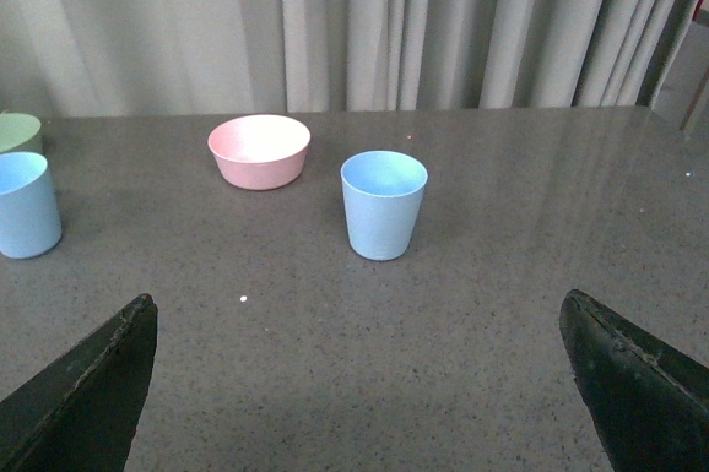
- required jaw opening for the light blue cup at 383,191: 65 mm
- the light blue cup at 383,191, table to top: 80 mm
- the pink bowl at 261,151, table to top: 44 mm
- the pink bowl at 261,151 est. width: 113 mm
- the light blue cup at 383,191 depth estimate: 479 mm
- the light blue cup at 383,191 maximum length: 102 mm
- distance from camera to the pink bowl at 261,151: 630 mm
